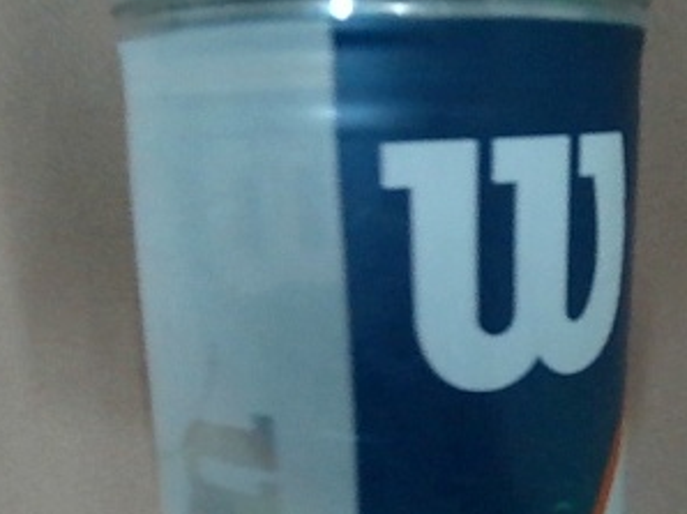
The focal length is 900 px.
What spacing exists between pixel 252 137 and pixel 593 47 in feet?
0.14

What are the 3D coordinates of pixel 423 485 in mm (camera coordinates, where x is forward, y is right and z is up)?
(107, 10, -28)

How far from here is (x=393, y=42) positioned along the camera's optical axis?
0.10 m

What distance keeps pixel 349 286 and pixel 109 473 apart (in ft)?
0.36

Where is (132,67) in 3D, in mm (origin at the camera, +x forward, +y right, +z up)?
(116, -26, 23)

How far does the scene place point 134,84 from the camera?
11.6 cm

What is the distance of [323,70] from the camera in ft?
0.33

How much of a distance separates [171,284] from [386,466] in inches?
1.41

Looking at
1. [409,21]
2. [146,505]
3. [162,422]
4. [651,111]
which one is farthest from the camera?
[146,505]

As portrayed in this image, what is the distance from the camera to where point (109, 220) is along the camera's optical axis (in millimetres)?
182

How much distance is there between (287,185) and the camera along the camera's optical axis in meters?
0.10

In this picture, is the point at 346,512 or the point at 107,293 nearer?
the point at 346,512

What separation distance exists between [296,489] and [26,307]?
0.10 metres

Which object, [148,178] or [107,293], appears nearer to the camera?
[148,178]

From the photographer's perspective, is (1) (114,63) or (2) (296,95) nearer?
(2) (296,95)

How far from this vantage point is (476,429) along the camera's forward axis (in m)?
0.11

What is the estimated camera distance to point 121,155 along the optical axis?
0.589 ft

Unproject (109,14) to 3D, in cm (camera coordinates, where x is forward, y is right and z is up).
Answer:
(17.5, -4.4, 4.5)

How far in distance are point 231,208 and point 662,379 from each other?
111mm

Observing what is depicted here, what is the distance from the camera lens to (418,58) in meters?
0.10

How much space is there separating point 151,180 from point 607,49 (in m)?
0.06

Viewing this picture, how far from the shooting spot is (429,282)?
103 millimetres

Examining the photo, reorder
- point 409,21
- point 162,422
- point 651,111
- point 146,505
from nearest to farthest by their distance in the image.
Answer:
point 409,21 < point 162,422 < point 651,111 < point 146,505
